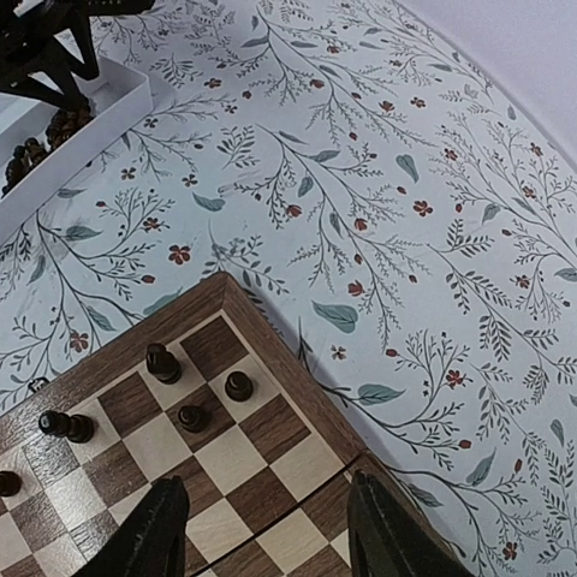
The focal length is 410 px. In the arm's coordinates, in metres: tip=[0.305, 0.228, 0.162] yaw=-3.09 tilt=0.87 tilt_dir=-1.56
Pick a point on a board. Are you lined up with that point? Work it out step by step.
Board: pixel (275, 445)
Where the gripper would land if lowered vertically: (254, 478)
Offset right in the picture ≈ 0.012 m
Offset up in the picture ≈ 0.018 m
Picture right, in the arm's axes = (cos(yaw), sin(yaw)) = (cos(-3.09), sin(-3.09)) = (-0.999, -0.052)
Picture up, in the arm's axes = (-sin(yaw), cos(yaw)) = (0.052, -0.999)
Move = offset right × picture right + offset up × picture up = 0.012 × (-0.999, -0.052) + 0.018 × (0.052, -0.999) = (-0.011, -0.019) m
Goal = tip + move = (0.305, 0.228) + (-0.011, -0.019) = (0.294, 0.209) m
Length of the move = √((-0.011)² + (-0.019)²) = 0.022 m
Lined up (within 0.02 m)? 0.022 ≥ 0.02, so no
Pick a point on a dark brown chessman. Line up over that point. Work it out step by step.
Dark brown chessman: pixel (164, 366)
Where the gripper would land if lowered vertically: (254, 478)
Offset right in the picture ≈ -0.049 m
Offset up in the picture ≈ 0.061 m
Picture right, in the arm's axes = (cos(yaw), sin(yaw)) = (cos(-3.09), sin(-3.09)) = (-0.999, -0.052)
Picture up, in the arm's axes = (-sin(yaw), cos(yaw)) = (0.052, -0.999)
Move = offset right × picture right + offset up × picture up = -0.049 × (-0.999, -0.052) + 0.061 × (0.052, -0.999) = (0.052, -0.058) m
Goal = tip + move = (0.305, 0.228) + (0.052, -0.058) = (0.357, 0.170) m
Length of the move = √(0.052² + (-0.058)²) = 0.078 m
Lined up before the move (within 0.02 m)? 0.078 ≥ 0.02, so no
